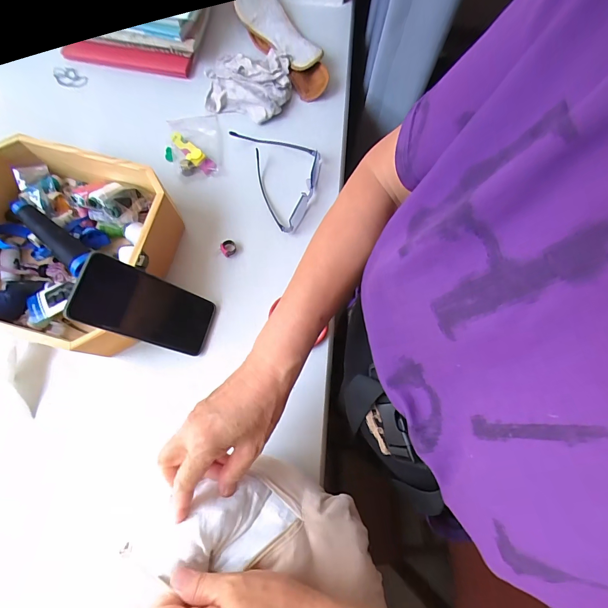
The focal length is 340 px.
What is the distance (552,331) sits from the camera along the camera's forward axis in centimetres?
17.0

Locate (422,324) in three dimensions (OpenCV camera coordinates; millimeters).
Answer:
(87, 15, 248)

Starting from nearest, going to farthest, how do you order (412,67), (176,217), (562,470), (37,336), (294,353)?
(562,470) < (294,353) < (37,336) < (176,217) < (412,67)

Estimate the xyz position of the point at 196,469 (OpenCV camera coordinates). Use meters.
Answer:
(-0.088, 0.136, 0.279)

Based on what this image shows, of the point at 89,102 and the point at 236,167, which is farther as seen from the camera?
the point at 89,102

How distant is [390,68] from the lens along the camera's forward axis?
0.56 m

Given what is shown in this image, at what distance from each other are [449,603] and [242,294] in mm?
909

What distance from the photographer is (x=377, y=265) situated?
11.30 inches

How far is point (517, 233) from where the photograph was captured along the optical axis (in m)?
0.18

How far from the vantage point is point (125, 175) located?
17.67 inches

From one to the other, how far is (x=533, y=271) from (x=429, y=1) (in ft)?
1.72

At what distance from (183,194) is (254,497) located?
1.392ft

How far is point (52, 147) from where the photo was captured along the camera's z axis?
43.7cm

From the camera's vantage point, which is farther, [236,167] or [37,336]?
[236,167]

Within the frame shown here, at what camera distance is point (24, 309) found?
445 mm

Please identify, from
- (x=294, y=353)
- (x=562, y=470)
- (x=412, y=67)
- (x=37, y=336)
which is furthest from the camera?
(x=412, y=67)

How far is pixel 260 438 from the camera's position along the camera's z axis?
0.973ft

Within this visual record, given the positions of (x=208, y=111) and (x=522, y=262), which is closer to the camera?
(x=522, y=262)

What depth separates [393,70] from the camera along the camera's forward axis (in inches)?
22.38

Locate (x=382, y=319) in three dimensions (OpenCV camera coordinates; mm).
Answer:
(64, 13, 280)

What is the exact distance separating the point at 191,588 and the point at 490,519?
0.750 feet

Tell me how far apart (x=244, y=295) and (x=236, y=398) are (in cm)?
22.5
